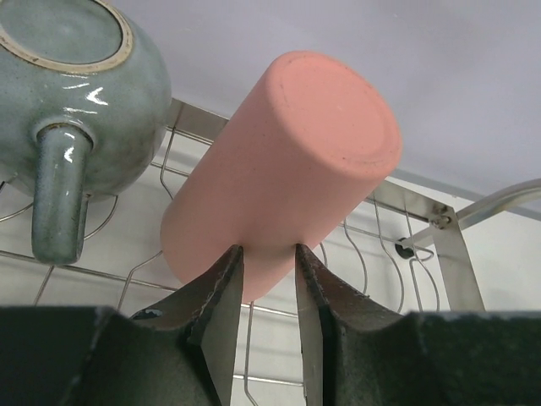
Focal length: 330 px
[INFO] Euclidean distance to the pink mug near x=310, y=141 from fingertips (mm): 60
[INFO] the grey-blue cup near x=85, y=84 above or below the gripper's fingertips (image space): above
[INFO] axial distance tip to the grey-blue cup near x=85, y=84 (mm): 34
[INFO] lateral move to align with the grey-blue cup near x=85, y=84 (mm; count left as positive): 72
